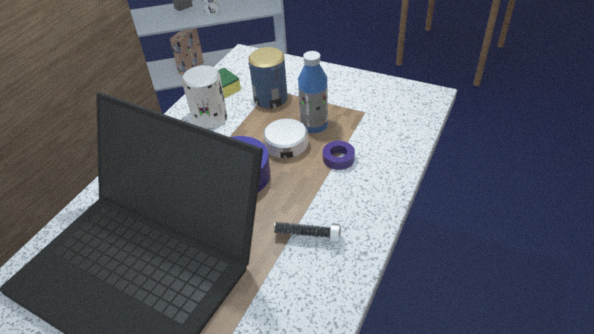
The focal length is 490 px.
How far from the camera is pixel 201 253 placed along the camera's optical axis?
754mm

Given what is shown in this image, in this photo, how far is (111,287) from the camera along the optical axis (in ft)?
2.359

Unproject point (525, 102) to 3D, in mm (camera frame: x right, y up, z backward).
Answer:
(987, 279, -2099)

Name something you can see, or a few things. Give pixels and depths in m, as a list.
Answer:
- can (205, 96): 0.938 m
- laptop (148, 230): 0.793 m

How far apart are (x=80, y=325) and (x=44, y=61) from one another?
72.9 cm

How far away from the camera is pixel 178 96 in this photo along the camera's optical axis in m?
2.272

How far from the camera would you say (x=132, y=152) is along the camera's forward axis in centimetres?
77.9

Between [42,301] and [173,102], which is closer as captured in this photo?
[42,301]

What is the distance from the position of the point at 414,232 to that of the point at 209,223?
1.035 m

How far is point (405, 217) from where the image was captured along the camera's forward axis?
82.1cm

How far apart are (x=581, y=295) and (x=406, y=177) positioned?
3.028 ft

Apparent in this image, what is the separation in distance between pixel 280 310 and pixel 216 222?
161 millimetres

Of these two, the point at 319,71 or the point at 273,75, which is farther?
the point at 273,75

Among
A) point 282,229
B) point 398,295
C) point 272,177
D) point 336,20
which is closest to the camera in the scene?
point 282,229

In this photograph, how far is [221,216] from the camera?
727 mm

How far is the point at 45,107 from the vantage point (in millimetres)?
1186

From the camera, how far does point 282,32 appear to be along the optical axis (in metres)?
2.294

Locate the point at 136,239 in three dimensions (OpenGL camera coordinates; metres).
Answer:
(-0.257, -0.117, -0.781)
